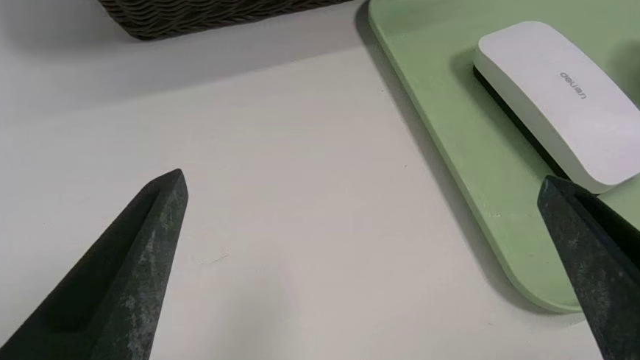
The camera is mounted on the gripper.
Prompt: how big is the white case lengthwise
Answer in inches. Reply in plain English.
Response: The longest visible dimension of the white case is 5.0 inches.

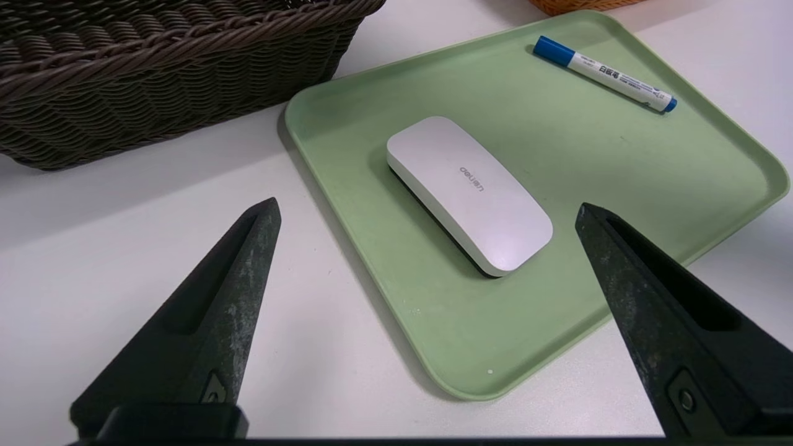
Prompt: how big is the case lengthwise
Answer in inches. Reply in plain English.
Response: The longest visible dimension of the case is 5.1 inches.

